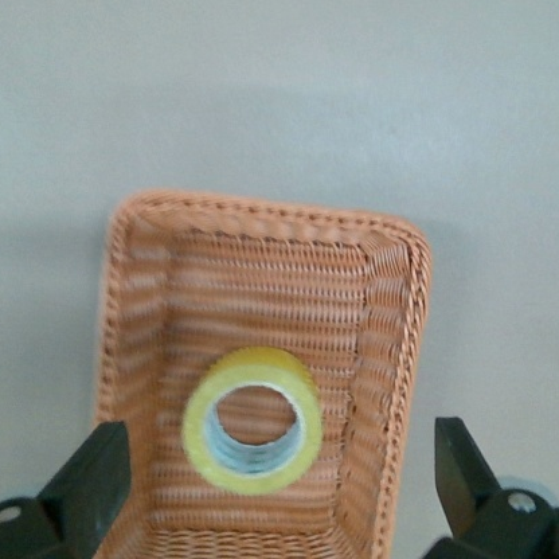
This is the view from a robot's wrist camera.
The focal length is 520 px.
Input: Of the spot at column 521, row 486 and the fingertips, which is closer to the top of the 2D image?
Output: The fingertips
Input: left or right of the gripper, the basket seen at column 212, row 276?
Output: Left
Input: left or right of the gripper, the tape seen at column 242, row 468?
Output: Left
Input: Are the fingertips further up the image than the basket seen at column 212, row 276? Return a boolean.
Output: False
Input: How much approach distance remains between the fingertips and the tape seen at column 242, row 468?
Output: About 0.25 meters
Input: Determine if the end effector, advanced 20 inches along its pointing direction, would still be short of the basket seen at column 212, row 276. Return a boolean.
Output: False
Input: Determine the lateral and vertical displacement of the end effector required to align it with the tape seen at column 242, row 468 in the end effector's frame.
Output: 0.05 meters left and 0.16 meters down
